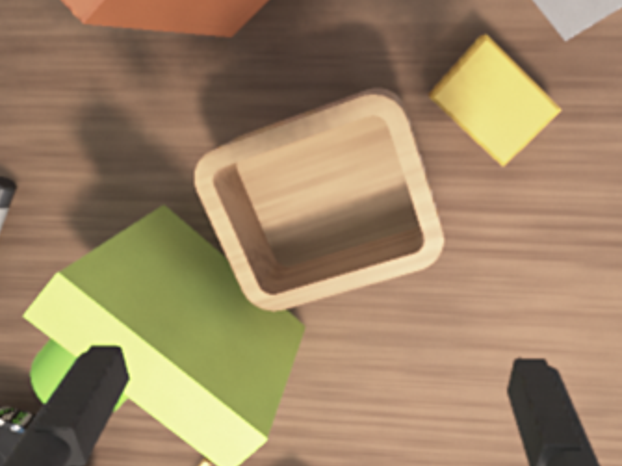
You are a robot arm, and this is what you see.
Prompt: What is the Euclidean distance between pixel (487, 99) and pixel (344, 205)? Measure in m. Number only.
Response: 0.072

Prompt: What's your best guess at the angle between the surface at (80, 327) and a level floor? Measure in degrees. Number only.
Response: 0

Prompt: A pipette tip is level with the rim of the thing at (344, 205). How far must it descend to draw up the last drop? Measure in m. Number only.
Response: 0.030

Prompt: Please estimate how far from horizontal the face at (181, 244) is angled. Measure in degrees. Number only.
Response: 90

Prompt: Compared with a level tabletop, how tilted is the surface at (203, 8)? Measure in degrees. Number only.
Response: 90

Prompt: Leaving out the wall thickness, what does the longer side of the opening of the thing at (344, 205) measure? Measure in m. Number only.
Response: 0.068

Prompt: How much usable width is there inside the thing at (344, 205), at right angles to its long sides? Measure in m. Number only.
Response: 0.054

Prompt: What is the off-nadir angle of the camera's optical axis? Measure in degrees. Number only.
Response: 21

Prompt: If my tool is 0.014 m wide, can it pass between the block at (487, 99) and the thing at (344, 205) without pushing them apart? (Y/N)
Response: N.

